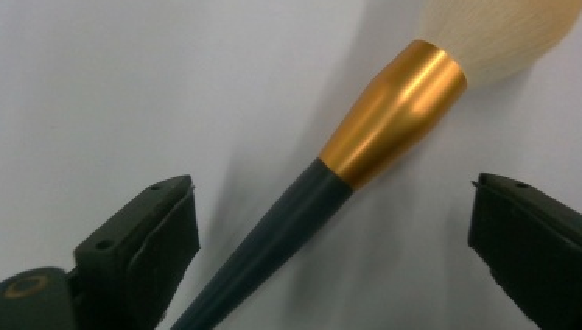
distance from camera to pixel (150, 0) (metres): 0.13
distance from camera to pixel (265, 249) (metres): 0.11
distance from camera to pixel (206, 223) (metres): 0.13
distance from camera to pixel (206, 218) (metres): 0.13
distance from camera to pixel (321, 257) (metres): 0.13
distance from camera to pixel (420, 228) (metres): 0.12
